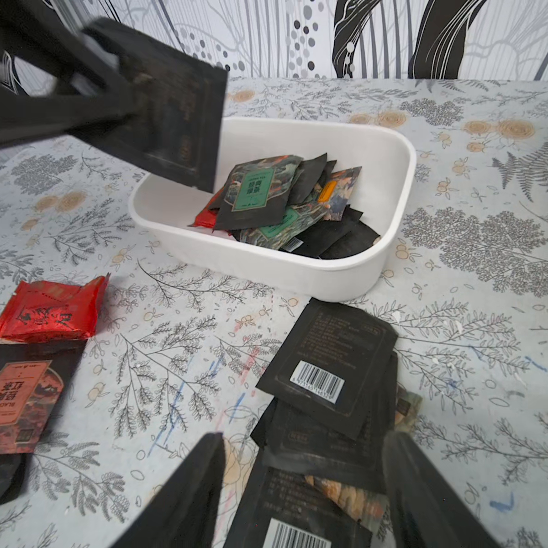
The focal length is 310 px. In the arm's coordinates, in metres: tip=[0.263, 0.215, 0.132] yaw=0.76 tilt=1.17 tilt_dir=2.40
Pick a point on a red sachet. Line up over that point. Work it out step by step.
Red sachet: pixel (51, 311)
Going straight down, the gripper lands at: (334, 497)
Gap right in the picture ≈ -0.237 m
Gap up in the picture ≈ 0.123 m
Picture right, in the arm's axes = (cos(yaw), sin(yaw)) = (cos(0.76), sin(0.76)) = (0.725, 0.689)
Picture up, in the arm's axes = (-sin(yaw), cos(yaw)) = (-0.689, 0.725)
Move = gap right · picture right + gap up · picture up = -0.237 · (0.725, 0.689) + 0.123 · (-0.689, 0.725) = (-0.257, -0.074) m
Target = tip + move = (0.263, 0.215) + (-0.257, -0.074) = (0.006, 0.141) m
Distance to move = √((-0.257)² + (-0.074)²) = 0.267 m
Lined up already (within 0.02 m)? 0.267 ≥ 0.02, so no
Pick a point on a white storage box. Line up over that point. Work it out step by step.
White storage box: pixel (167, 204)
Going straight down, the gripper lands at: (334, 497)
Gap right in the picture ≈ -0.157 m
Gap up in the picture ≈ 0.231 m
Picture right, in the arm's axes = (cos(yaw), sin(yaw)) = (cos(0.76), sin(0.76)) = (0.725, 0.689)
Picture up, in the arm's axes = (-sin(yaw), cos(yaw)) = (-0.689, 0.725)
Move = gap right · picture right + gap up · picture up = -0.157 · (0.725, 0.689) + 0.231 · (-0.689, 0.725) = (-0.273, 0.059) m
Target = tip + move = (0.263, 0.215) + (-0.273, 0.059) = (-0.010, 0.274) m
Distance to move = √((-0.273)² + 0.059²) = 0.279 m
Lined up already (within 0.02 m)? 0.279 ≥ 0.02, so no
